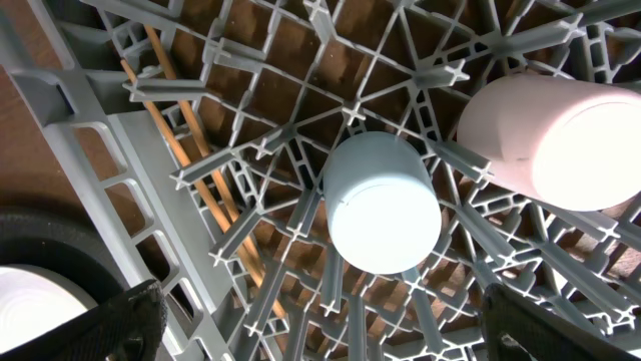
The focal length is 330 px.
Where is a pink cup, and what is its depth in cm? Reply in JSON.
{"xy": [556, 135], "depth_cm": 14.6}
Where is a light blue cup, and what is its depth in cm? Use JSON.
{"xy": [386, 205], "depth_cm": 16.2}
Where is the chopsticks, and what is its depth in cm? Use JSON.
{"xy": [174, 142], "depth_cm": 25.5}
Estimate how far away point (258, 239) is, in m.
0.297
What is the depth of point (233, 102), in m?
0.261
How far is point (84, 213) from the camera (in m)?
0.309
